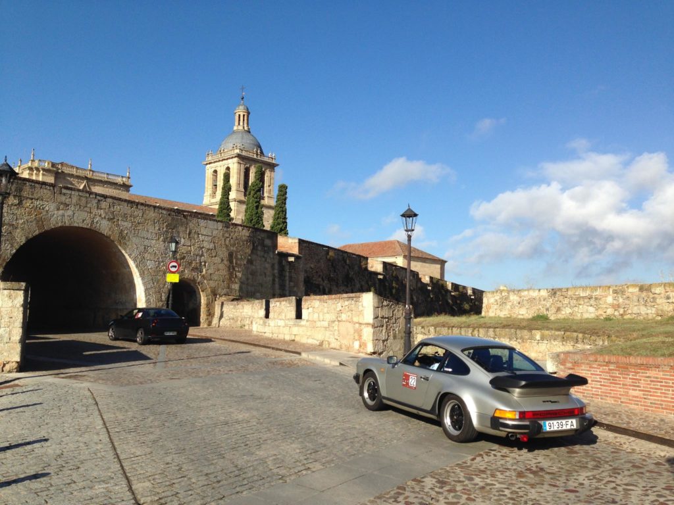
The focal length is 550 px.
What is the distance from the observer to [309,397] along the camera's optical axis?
983 centimetres

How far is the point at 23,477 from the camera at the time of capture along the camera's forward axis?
205 inches

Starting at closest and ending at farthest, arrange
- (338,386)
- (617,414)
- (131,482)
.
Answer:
(131,482) < (617,414) < (338,386)

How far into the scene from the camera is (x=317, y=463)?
6051 mm

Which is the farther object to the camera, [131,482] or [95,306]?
[95,306]

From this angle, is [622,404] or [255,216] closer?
[622,404]

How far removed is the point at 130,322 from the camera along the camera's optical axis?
19031mm

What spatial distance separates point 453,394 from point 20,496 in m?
4.92

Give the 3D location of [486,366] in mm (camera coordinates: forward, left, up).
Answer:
(7277, -1979, -1516)

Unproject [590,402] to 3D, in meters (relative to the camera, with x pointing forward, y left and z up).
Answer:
(9.86, -4.55, -2.69)

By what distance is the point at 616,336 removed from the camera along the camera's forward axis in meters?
13.7

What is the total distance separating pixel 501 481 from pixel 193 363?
9.88 m

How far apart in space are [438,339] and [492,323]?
10357 mm

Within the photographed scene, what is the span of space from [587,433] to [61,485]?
6.73 m

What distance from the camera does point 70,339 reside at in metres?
19.5

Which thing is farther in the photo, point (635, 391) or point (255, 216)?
point (255, 216)

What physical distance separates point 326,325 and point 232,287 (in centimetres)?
1141

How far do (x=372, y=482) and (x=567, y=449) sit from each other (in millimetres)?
2948

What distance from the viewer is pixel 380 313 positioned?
54.3ft

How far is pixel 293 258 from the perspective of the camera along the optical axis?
107 ft

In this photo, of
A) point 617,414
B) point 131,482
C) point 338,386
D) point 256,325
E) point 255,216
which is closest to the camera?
point 131,482

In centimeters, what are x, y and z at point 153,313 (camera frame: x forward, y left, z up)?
(1894, 635, -213)

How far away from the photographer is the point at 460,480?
18.4 ft
